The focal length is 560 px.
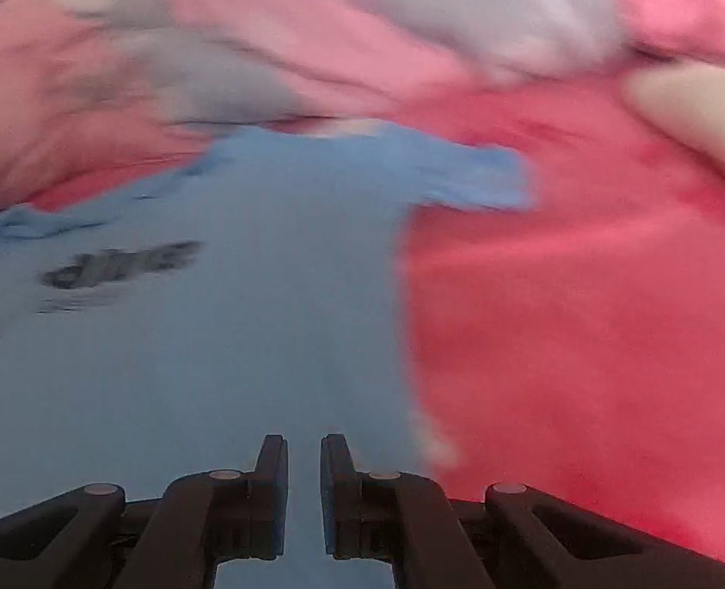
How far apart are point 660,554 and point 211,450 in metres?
0.20

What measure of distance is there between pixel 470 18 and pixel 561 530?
1.735 feet

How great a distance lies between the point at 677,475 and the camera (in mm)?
184

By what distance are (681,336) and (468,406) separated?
109 millimetres

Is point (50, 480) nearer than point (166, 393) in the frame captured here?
Yes

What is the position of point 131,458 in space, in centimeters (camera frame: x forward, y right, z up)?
(24.0, -10.5, -7.5)

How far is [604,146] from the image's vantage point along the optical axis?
410mm

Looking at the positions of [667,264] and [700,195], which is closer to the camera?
[667,264]

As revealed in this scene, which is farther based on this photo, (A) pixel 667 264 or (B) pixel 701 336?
(A) pixel 667 264

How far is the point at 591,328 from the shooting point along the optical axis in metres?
0.26

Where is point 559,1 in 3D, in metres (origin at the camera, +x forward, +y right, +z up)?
(0.505, 0.205, 0.295)

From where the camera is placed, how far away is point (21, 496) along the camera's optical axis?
0.23m

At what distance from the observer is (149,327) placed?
1.059ft

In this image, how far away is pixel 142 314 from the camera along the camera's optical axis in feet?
1.10

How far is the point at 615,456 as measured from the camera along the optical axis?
197mm

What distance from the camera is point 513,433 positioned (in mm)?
215

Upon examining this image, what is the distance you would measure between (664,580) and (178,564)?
6.3cm

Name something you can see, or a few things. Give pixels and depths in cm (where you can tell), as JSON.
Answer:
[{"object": "dark printed logo", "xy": [118, 266]}, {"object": "bed", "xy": [616, 285], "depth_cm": 27.5}]
